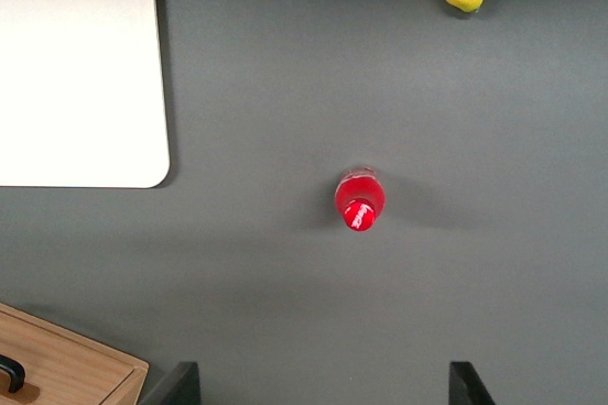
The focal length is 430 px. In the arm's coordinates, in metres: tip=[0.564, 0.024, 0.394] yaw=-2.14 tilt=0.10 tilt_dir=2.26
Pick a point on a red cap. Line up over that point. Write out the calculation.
Red cap: pixel (360, 210)
Where the gripper would land: (349, 196)
Error right in the picture ≈ 0.015 m
Error up in the picture ≈ 0.014 m, after correcting for the viewing angle (in raw pixels, the point is below the landing spot)
Picture right, in the arm's axes = (cos(yaw), sin(yaw)) = (cos(-2.14), sin(-2.14)) = (-0.539, -0.842)
Picture up, in the arm's axes = (-sin(yaw), cos(yaw)) = (0.842, -0.539)
Move = error right · picture right + error up · picture up = 0.015 · (-0.539, -0.842) + 0.014 · (0.842, -0.539) = (0.004, -0.020) m
Goal = tip + move = (0.564, 0.024) + (0.004, -0.020) = (0.568, 0.004) m
Length of the move = √(0.004² + (-0.020)²) = 0.02040 m
Lined up before moving (within 0.02 m)? 0.02040 ≥ 0.02, so no
